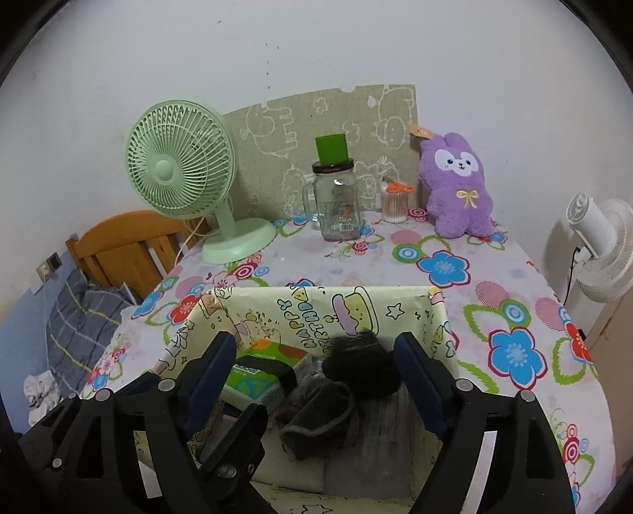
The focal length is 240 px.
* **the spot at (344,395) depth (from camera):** 14 cm
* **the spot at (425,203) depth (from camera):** 49 cm
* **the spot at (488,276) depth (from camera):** 29 cm
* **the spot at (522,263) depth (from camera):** 29 cm
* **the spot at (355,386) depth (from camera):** 14 cm
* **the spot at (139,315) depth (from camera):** 36 cm
